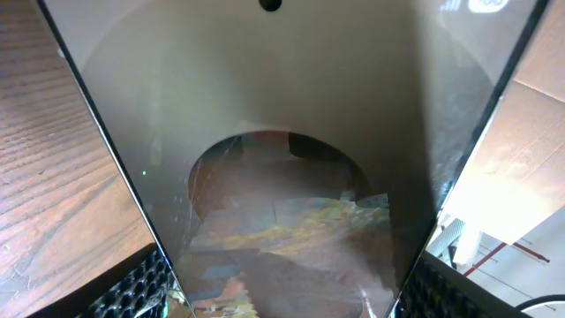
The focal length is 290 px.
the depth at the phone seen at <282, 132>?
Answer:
Around 64 mm.
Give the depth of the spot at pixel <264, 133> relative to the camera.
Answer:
Roughly 64 mm from the viewpoint.
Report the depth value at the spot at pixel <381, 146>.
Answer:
I'd estimate 64 mm.
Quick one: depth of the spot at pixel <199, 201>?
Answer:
It's roughly 75 mm from the lens.
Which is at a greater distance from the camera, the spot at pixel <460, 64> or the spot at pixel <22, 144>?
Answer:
It's the spot at pixel <22, 144>.
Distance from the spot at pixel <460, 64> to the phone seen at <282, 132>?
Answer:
About 37 mm apart.
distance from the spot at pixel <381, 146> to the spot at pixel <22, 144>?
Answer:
That's roughly 162 mm.
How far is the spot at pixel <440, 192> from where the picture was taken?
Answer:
I'd estimate 68 mm.
